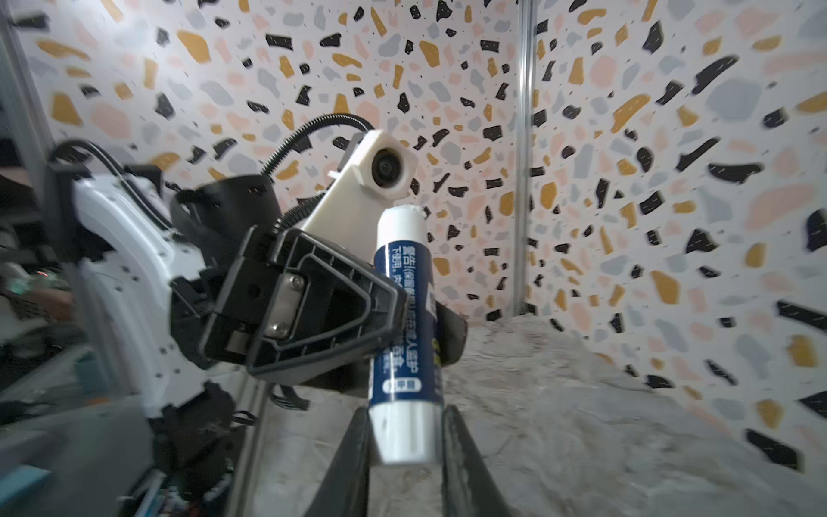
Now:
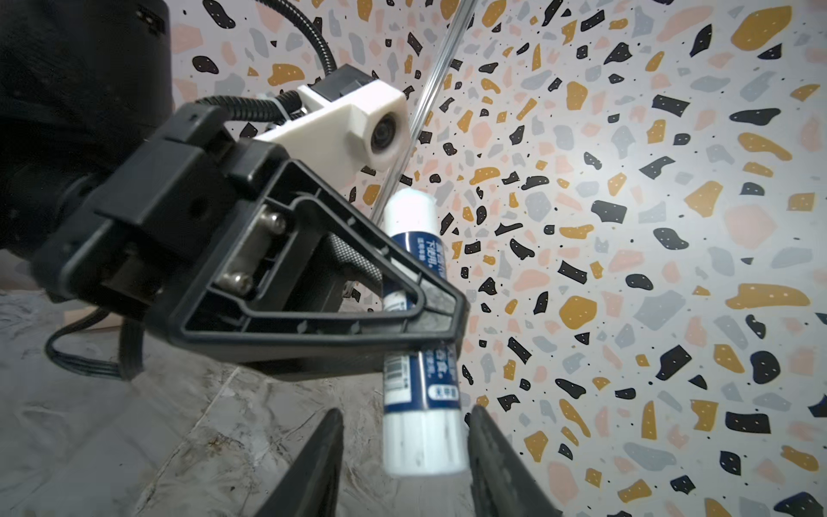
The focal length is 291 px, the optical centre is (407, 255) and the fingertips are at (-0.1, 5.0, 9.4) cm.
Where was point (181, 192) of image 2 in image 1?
[239, 287]
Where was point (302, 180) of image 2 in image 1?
[306, 246]
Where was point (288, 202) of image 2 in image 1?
[297, 265]
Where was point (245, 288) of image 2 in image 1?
[282, 332]
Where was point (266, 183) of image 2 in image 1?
[287, 258]
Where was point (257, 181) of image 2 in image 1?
[281, 259]
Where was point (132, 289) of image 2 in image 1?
[240, 349]
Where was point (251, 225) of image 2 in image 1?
[280, 289]
